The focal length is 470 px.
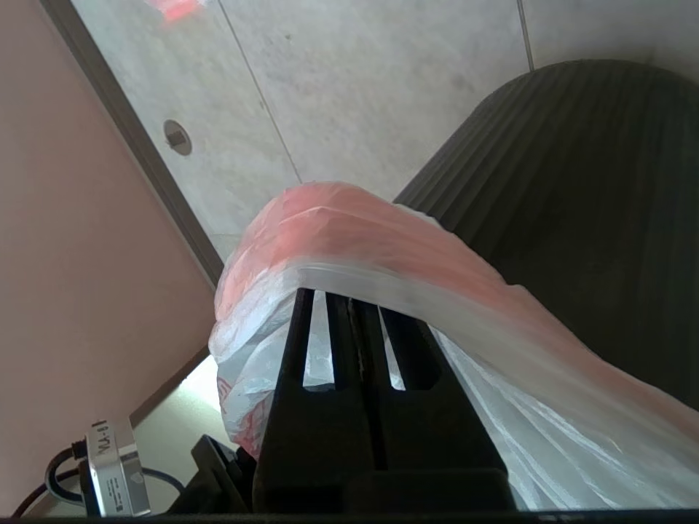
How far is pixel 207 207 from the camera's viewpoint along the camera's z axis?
78.2 cm

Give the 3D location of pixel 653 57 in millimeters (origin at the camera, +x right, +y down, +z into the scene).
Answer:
(199, -135, 323)

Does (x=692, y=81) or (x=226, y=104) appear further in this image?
(x=226, y=104)

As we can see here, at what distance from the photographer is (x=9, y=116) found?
61.7cm

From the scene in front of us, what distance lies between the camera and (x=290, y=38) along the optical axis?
47.0 centimetres

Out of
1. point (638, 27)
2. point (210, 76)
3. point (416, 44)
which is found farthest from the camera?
point (210, 76)

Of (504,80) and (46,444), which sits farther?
(46,444)

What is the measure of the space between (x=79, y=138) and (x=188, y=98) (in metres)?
0.211

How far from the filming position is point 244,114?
57.9 centimetres

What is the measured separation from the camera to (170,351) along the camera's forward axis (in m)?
0.829

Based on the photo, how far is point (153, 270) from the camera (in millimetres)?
795

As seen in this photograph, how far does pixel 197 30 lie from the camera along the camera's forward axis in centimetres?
53.7

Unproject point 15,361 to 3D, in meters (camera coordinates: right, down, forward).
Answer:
(-0.490, 0.146, 0.639)

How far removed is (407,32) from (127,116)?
20.90 inches

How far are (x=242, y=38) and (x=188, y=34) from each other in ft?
0.312

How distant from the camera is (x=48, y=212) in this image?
664 mm

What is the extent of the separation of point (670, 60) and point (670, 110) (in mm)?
80

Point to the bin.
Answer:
(604, 217)
